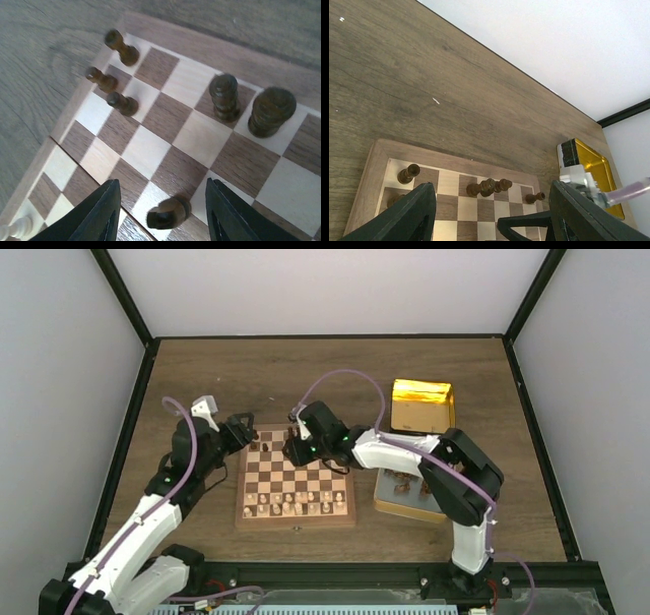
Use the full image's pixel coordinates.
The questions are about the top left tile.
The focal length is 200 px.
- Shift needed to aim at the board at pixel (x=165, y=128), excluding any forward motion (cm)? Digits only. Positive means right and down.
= +0.2, -0.5
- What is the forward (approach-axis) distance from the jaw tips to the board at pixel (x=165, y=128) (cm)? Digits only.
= 5.7
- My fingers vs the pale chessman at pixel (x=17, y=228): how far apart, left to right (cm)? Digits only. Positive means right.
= -12.3
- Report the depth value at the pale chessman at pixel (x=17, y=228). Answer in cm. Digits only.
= 16.5
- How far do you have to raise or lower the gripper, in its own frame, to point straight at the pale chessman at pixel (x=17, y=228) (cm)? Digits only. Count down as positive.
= +8.2
